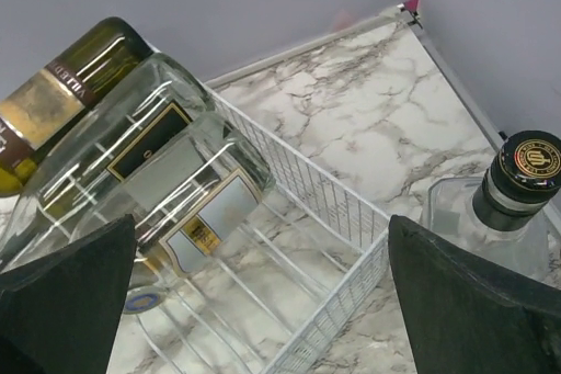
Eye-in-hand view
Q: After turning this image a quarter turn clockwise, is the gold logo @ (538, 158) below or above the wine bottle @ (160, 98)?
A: below
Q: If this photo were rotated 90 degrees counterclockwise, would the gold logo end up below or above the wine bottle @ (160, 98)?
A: above
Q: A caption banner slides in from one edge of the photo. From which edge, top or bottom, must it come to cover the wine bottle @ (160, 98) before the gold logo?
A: top
